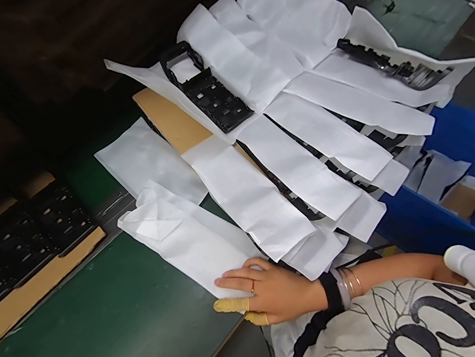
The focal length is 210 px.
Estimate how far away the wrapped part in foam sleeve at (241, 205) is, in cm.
34.3
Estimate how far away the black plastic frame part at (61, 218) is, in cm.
40.7
